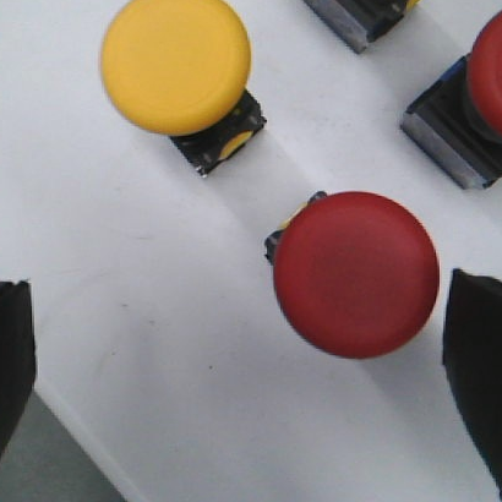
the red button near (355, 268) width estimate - 3.8 centimetres
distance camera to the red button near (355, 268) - 13.9 centimetres
